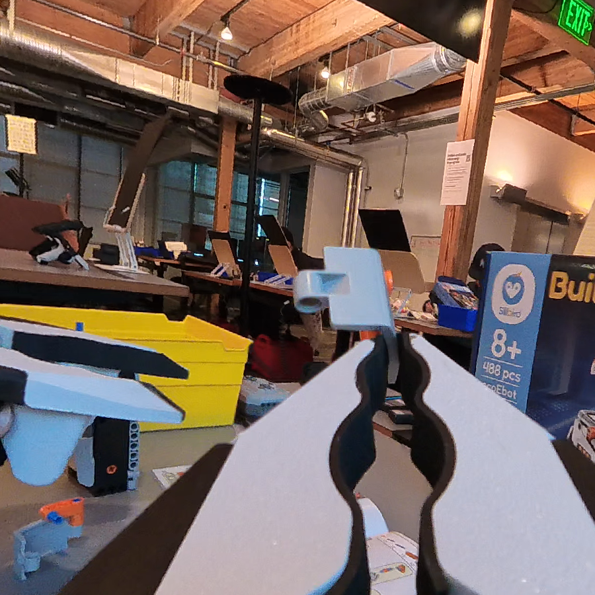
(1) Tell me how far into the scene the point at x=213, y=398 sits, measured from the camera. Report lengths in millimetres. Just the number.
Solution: 613
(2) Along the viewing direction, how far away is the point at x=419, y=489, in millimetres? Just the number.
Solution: 470
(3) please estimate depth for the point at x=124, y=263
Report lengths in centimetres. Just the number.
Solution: 232
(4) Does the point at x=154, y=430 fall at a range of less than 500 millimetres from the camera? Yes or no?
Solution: No
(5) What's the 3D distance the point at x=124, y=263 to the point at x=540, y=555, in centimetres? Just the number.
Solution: 236
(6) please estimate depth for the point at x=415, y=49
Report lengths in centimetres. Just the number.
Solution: 490
